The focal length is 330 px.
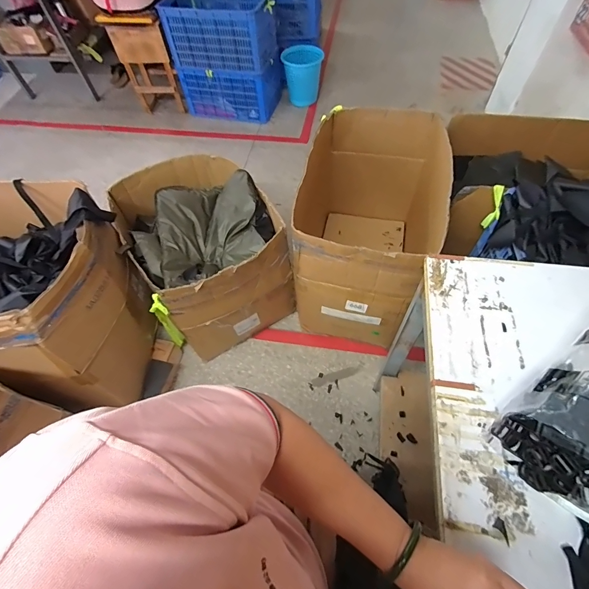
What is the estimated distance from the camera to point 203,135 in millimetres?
2154

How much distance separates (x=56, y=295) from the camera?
72.0 centimetres

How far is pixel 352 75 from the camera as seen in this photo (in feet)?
7.720

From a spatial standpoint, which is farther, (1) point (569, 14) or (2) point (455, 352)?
(1) point (569, 14)

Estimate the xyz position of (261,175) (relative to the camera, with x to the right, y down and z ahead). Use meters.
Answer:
(-0.188, -0.687, 1.903)

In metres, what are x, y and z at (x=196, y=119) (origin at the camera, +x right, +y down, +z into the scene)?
(-0.638, -1.146, 2.163)

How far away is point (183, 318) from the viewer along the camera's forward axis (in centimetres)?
104.4

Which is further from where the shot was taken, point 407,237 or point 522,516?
point 407,237

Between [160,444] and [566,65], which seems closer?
[160,444]

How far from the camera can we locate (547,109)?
1.607 metres

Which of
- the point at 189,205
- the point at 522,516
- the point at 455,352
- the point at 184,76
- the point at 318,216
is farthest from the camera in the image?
the point at 184,76

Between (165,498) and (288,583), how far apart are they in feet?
0.502

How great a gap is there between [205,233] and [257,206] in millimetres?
205

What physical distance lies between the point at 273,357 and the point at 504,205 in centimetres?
93.5

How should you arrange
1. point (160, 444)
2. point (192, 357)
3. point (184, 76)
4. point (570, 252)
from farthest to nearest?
point (184, 76), point (192, 357), point (570, 252), point (160, 444)

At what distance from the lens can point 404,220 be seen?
1.578 meters

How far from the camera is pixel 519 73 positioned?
1663mm

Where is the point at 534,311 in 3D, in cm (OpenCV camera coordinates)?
(42.2, 2.9, 58.1)

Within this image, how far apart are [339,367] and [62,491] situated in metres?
1.213

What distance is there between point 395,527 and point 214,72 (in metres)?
2.319

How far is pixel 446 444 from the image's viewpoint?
19.03 inches

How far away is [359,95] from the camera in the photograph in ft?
7.444

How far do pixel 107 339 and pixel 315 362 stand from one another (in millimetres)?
747
